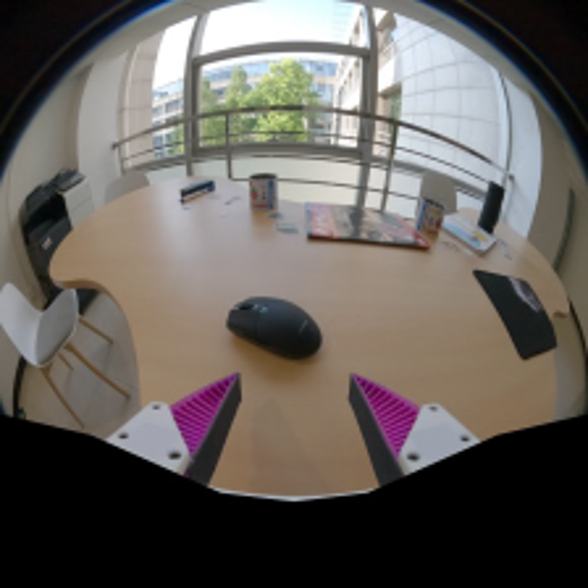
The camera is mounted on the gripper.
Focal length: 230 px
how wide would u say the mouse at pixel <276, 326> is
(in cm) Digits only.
5.4
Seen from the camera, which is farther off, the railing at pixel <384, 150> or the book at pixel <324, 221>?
railing
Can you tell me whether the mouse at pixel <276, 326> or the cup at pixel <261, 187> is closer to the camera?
mouse
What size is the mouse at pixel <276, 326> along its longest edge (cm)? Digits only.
10.2
